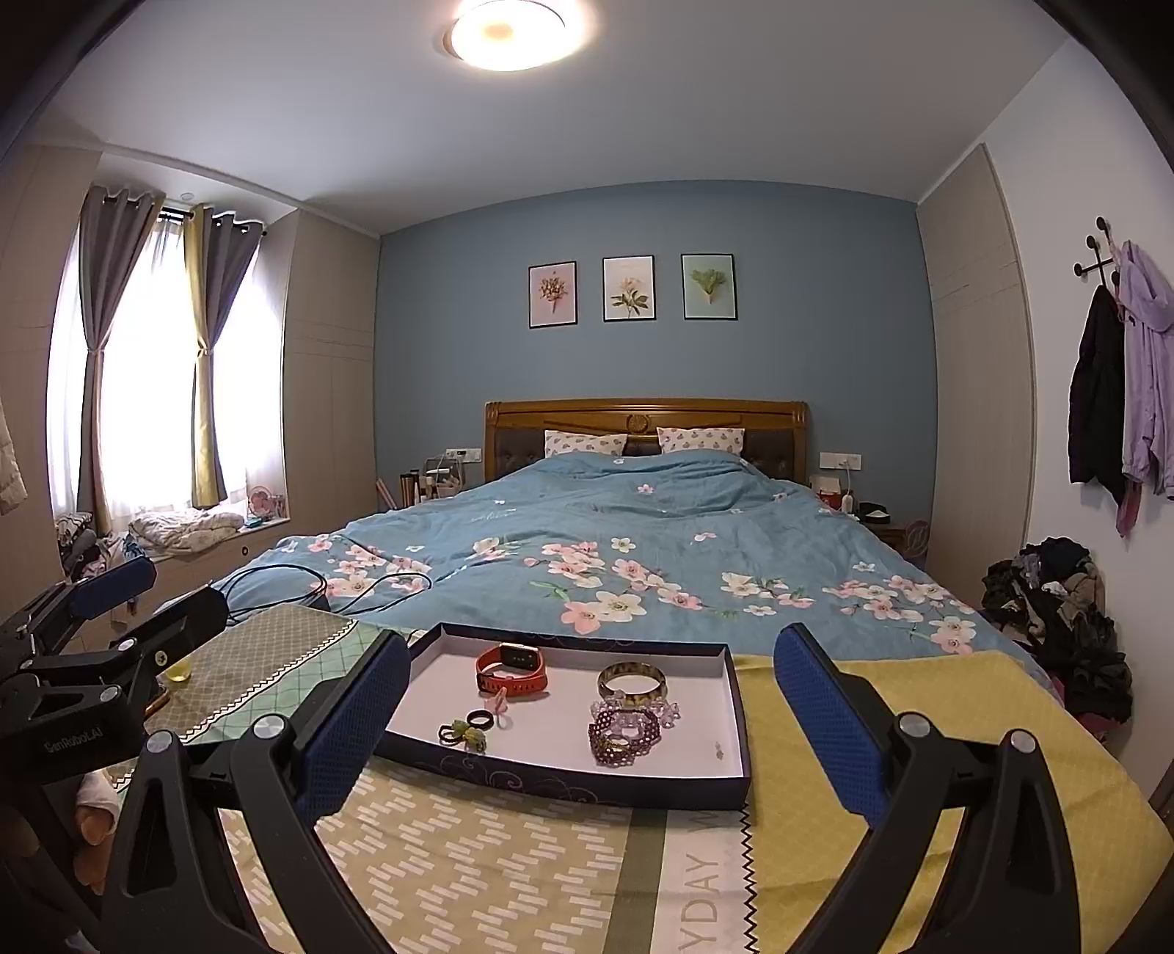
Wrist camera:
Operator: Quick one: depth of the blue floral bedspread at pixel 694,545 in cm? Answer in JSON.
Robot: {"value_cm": 116.4}
